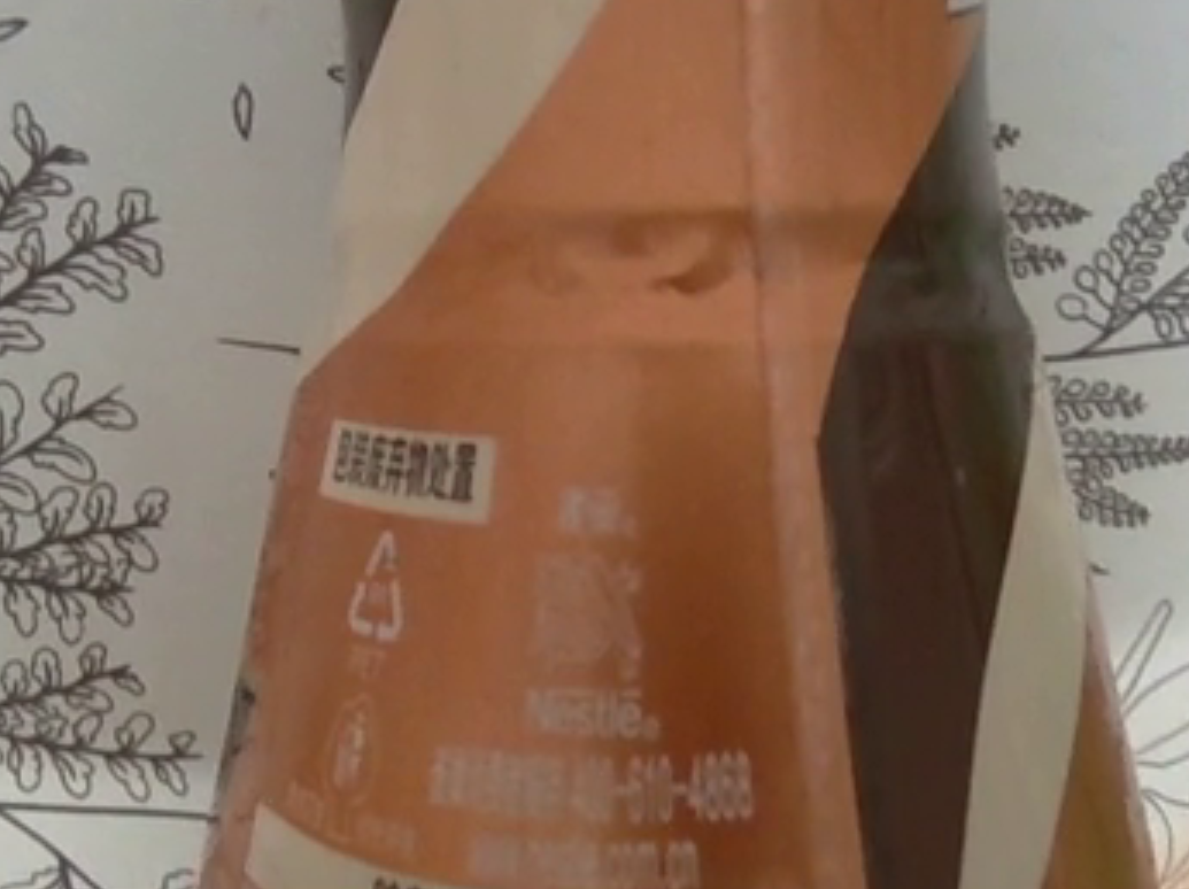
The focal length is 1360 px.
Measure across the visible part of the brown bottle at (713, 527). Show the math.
Actual size ≈ 4.0 cm
Edge pixels: (270, 527), (1076, 527)
Size in pixels = 1076 - 270 = 806 px
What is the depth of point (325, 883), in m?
0.061
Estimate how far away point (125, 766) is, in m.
0.109
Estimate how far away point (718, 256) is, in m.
0.057
